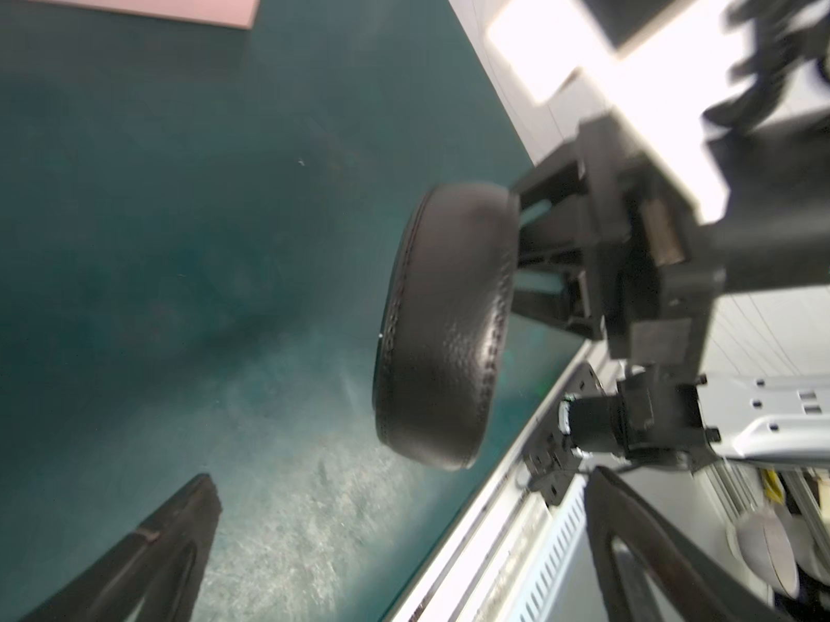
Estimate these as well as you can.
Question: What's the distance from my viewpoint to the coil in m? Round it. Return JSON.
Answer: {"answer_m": 0.11}

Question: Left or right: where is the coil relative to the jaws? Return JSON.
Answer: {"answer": "right"}

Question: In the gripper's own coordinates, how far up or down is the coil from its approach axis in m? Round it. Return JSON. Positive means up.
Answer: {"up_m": 0.03}

